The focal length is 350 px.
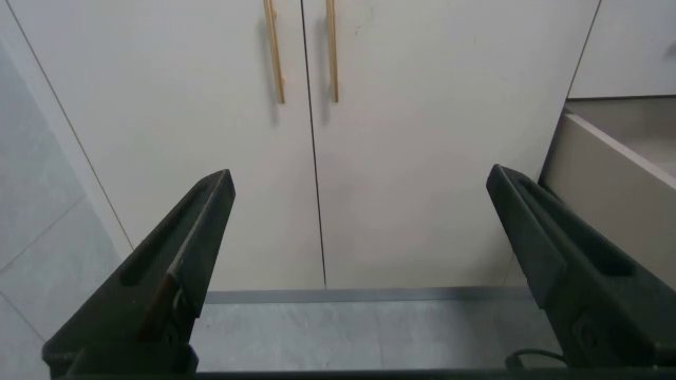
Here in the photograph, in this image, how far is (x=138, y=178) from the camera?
60.6 centimetres

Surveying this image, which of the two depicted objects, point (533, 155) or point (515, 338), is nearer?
point (533, 155)

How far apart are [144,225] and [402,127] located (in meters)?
0.526

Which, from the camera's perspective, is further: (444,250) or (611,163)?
(444,250)

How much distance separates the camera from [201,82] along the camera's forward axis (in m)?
0.506

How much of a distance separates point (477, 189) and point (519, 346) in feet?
1.397

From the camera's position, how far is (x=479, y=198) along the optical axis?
2.112 ft

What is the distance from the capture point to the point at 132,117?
537mm

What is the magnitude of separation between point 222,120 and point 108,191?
0.271 m

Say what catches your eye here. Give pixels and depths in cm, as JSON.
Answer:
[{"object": "cabinet doors", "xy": [423, 127], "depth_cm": 55.4}]

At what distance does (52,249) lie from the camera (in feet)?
1.829

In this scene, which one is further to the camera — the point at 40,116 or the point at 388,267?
the point at 388,267

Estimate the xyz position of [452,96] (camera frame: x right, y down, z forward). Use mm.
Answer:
(182, -152, 525)

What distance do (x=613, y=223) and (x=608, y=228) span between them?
12mm

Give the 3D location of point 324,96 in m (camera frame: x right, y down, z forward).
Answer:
(-0.014, -0.150, 0.523)

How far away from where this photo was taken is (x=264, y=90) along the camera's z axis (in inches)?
20.29

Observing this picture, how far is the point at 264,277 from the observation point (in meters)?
0.771

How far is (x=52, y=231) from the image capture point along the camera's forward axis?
55.7cm
